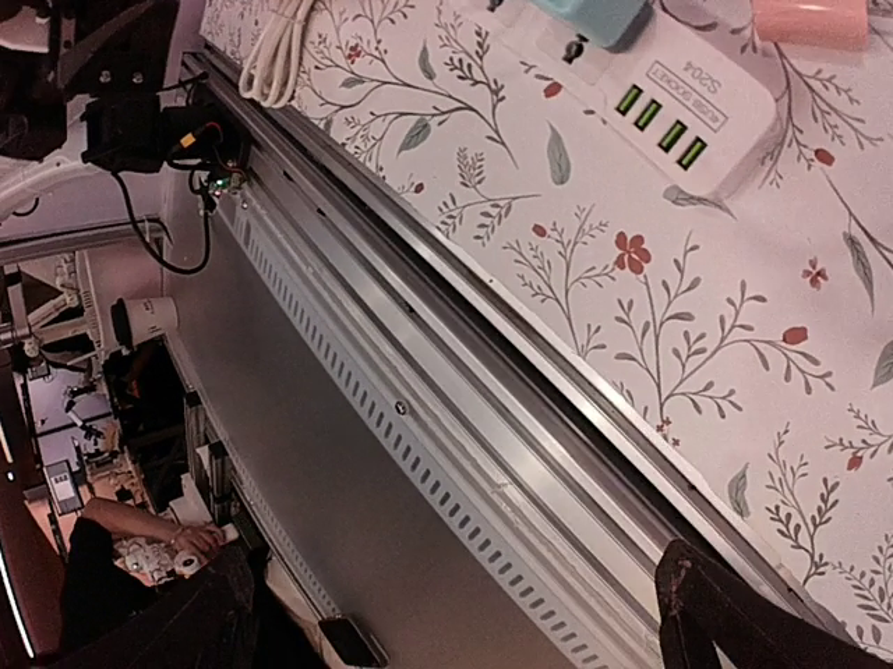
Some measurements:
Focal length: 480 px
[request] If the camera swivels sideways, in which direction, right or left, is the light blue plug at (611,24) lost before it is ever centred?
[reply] left
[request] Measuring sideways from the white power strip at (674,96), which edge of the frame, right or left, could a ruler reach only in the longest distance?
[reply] left
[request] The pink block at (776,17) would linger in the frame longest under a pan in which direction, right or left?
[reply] right
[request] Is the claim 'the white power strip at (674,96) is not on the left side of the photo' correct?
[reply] yes
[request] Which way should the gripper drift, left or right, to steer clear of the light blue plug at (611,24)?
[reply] left
